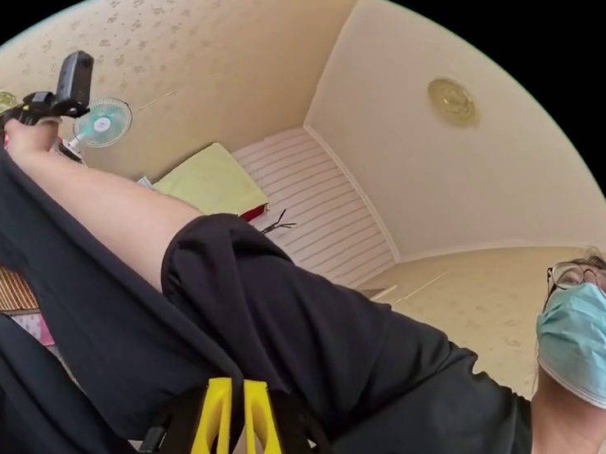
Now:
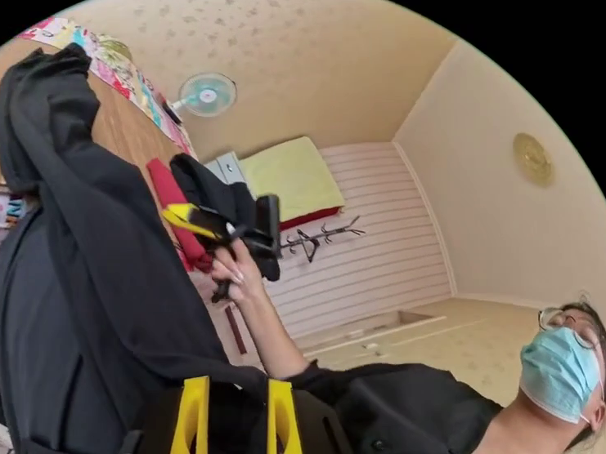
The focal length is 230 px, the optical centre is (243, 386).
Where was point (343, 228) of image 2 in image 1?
[272, 225]
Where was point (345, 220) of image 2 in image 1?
[272, 217]
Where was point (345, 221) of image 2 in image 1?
[273, 218]
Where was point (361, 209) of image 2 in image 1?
[285, 202]
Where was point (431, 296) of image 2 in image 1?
[376, 269]
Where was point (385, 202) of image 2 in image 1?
[308, 189]
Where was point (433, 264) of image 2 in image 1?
[370, 237]
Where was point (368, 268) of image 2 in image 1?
[306, 259]
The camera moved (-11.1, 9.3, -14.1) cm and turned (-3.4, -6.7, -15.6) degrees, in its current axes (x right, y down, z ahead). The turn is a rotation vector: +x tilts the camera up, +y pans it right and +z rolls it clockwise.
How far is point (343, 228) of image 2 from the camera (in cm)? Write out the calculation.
In image 1: (272, 225)
Lens distortion: too large to triangulate
Depth by eye: about 239.9 cm
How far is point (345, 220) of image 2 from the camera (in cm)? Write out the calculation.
In image 1: (272, 217)
Lens distortion: too large to triangulate
Depth by eye: about 238.8 cm
